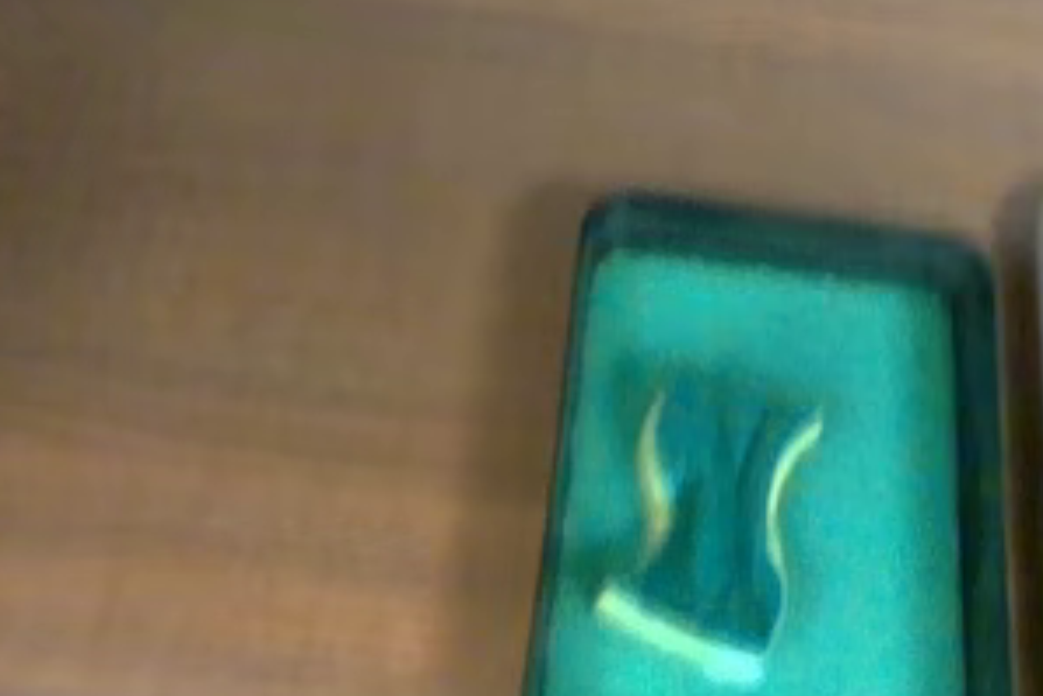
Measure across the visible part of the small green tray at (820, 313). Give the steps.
Actual span ≈ 18.9 cm
Opposite edges: (552, 493), (1001, 543)
Apparent span = √((1001 − 552)² + (543 − 493)²) = 452 px
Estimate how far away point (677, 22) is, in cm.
60.2
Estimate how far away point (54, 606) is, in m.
0.440
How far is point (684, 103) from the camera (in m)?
0.579
